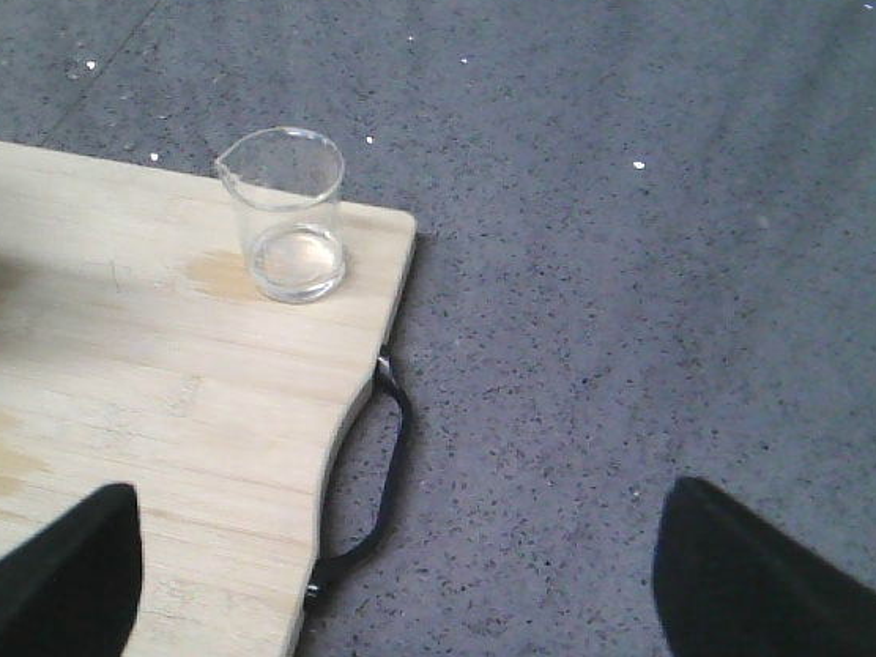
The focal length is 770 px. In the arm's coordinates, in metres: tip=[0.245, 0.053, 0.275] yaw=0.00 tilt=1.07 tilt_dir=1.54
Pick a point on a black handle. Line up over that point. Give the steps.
Black handle: at (331, 569)
Going straight down, the gripper lands: below the picture
Offset right in the picture ≈ -0.022 m
Offset up in the picture ≈ 0.058 m
Picture right, in the arm's axes = (cos(yaw), sin(yaw)) = (cos(0.00), sin(0.00)) = (1.000, 0.000)
Picture up, in the arm's axes = (-sin(yaw), cos(yaw)) = (0.000, 1.000)
Move = offset right · picture right + offset up · picture up = -0.022 · (1.000, 0.000) + 0.058 · (0.000, 1.000) = (-0.022, 0.058) m
New position = tip + move = (0.245, 0.053) + (-0.022, 0.058) = (0.223, 0.111) m
Distance to move = √((-0.022)² + 0.058²) = 0.062 m
Lined up before moving (within 0.02 m)? 0.062 ≥ 0.02, so no
